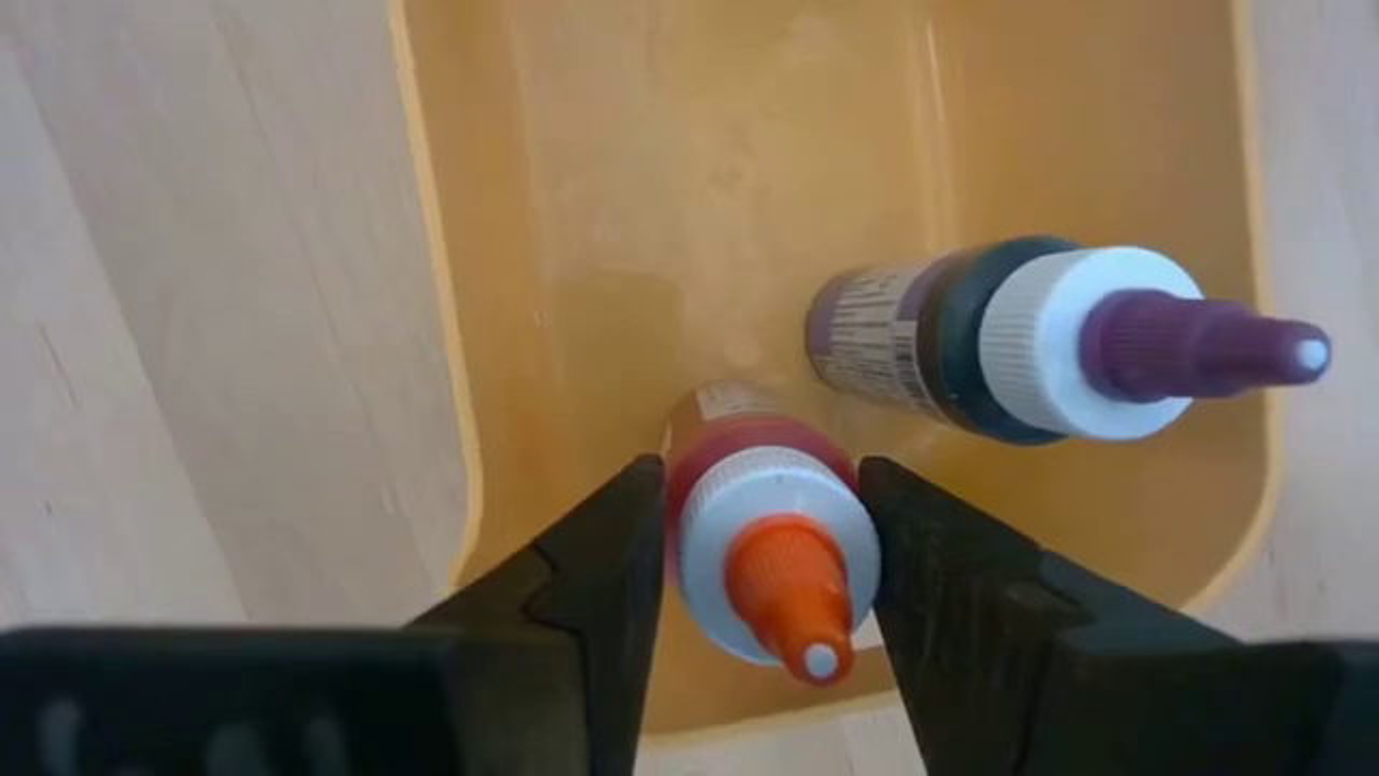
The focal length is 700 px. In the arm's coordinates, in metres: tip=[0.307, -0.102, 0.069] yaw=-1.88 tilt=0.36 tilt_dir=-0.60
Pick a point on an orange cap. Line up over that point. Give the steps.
Orange cap: at (768, 537)
Spot straight below the gripper: (754, 503)
Gap right in the picture ≈ -0.003 m
Gap up in the picture ≈ 0.000 m
Picture right, in the arm's axes = (cos(yaw), sin(yaw)) = (cos(-1.88), sin(-1.88)) = (-0.304, -0.953)
Picture up, in the arm's axes = (-sin(yaw), cos(yaw)) = (0.953, -0.304)
Move = gap right × picture right + gap up × picture up = -0.003 × (-0.304, -0.953) + 0.000 × (0.953, -0.304) = (0.001, 0.003) m
Target = tip + move = (0.307, -0.102) + (0.001, 0.003) = (0.308, -0.099) m
Distance to move = √(0.001² + 0.003²) = 0.003 m
Lined up before moving (within 0.02 m)? 0.003 < 0.02, so yes
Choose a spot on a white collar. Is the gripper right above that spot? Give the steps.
White collar: at (712, 507)
Spot straight below the gripper: (754, 503)
Gap right in the picture ≈ -0.009 m
Gap up in the picture ≈ 0.002 m
Picture right, in the arm's axes = (cos(yaw), sin(yaw)) = (cos(-1.88), sin(-1.88)) = (-0.304, -0.953)
Picture up, in the arm's axes = (-sin(yaw), cos(yaw)) = (0.953, -0.304)
Move = gap right × picture right + gap up × picture up = -0.009 × (-0.304, -0.953) + 0.002 × (0.953, -0.304) = (0.005, 0.008) m
Target = tip + move = (0.307, -0.102) + (0.005, 0.008) = (0.312, -0.094) m
Distance to move = √(0.005² + 0.008²) = 0.009 m
Lined up (within 0.02 m)? 0.009 < 0.02, so yes
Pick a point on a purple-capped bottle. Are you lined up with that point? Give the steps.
Purple-capped bottle: at (1013, 335)
Spot straight below the gripper: (754, 503)
Gap right in the picture ≈ 0.035 m
Gap up in the picture ≈ 0.026 m
Picture right, in the arm's axes = (cos(yaw), sin(yaw)) = (cos(-1.88), sin(-1.88)) = (-0.304, -0.953)
Picture up, in the arm's axes = (-sin(yaw), cos(yaw)) = (0.953, -0.304)
Move = gap right × picture right + gap up × picture up = 0.035 × (-0.304, -0.953) + 0.026 × (0.953, -0.304) = (0.014, -0.041) m
Target = tip + move = (0.307, -0.102) + (0.014, -0.041) = (0.321, -0.143) m
Distance to move = √(0.014² + (-0.041)²) = 0.043 m
Lined up (within 0.02 m)? 0.043 ≥ 0.02, so no
